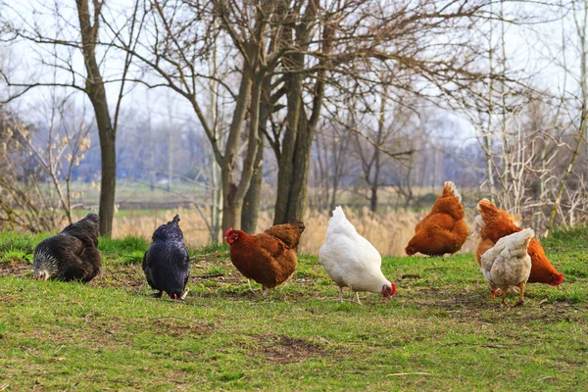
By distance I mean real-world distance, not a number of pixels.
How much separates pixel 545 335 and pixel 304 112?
1903cm

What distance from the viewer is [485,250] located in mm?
16391

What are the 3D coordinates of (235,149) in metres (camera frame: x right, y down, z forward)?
(-1.07, -0.86, 24.84)

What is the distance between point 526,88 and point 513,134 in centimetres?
127

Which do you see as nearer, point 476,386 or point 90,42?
point 476,386

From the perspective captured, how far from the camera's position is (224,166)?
24609mm

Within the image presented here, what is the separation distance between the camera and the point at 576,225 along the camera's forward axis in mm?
26641

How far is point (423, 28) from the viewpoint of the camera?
22922mm

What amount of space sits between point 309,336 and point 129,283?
624cm

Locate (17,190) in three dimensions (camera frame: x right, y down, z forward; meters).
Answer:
(-5.96, -0.12, 29.11)

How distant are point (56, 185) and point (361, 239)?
15.2m

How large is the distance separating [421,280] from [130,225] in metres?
23.9

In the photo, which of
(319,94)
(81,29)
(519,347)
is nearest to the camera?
(519,347)

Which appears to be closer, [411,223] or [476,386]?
[476,386]

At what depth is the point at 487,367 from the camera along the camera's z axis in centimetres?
991

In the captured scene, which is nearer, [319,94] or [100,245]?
[100,245]

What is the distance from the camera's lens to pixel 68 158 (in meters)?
30.1

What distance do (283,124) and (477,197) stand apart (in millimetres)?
6940

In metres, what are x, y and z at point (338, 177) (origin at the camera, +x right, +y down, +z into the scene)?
(1.98, -0.81, 60.06)

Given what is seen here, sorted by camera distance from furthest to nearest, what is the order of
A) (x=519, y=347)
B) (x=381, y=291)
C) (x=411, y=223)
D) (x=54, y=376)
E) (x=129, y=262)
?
(x=411, y=223)
(x=129, y=262)
(x=381, y=291)
(x=519, y=347)
(x=54, y=376)

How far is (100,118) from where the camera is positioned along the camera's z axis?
26734 mm

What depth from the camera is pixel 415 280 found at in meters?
18.2

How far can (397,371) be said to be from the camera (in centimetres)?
972
